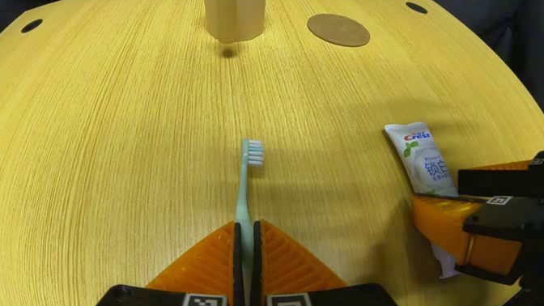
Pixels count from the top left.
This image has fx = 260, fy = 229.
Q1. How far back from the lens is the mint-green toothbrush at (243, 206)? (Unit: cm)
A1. 15.7 cm

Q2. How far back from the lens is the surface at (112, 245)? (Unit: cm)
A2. 14.9 cm

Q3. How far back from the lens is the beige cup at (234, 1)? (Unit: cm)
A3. 20.9 cm

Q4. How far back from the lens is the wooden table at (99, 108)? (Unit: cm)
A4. 21.1 cm

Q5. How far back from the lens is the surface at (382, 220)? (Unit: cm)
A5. 18.0 cm

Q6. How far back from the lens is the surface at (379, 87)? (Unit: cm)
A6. 25.5 cm

